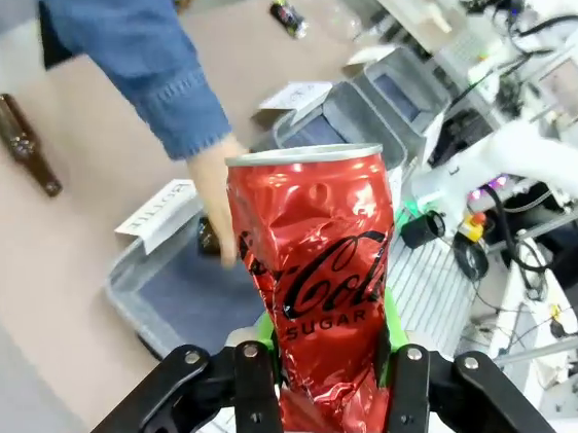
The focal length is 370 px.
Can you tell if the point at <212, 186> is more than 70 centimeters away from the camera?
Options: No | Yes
No
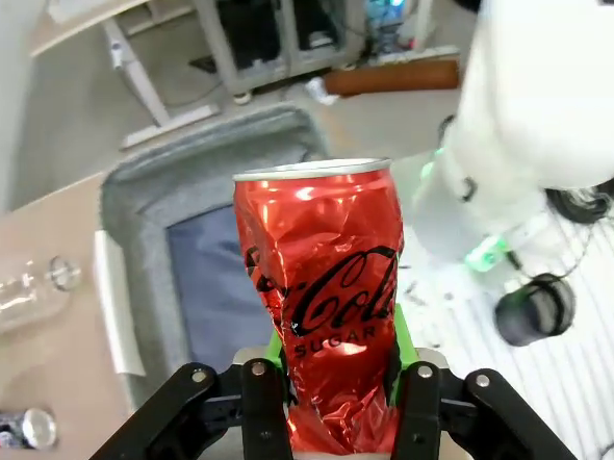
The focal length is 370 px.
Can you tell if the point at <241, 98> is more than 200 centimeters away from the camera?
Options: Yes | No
No
